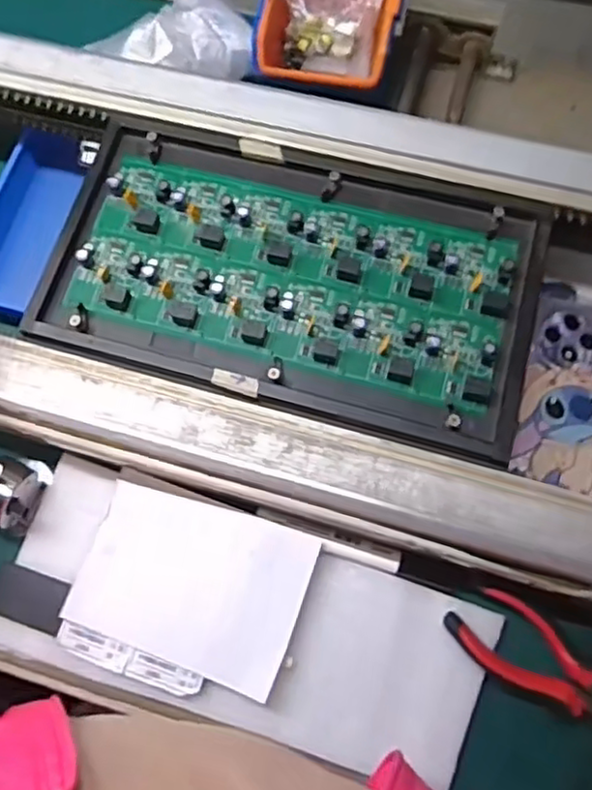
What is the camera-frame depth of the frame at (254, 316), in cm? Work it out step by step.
Edges: (64, 224), (530, 346)
Actual size parallel to the image plane ≈ 33.1 cm
Size in the image = √((530 - 64)² + (346 - 224)²) = 482 px
Focal length ≈ 660 px
Depth = focal length · actual size / size in the image = 660 · 33.1 / 482 = 45.3 cm
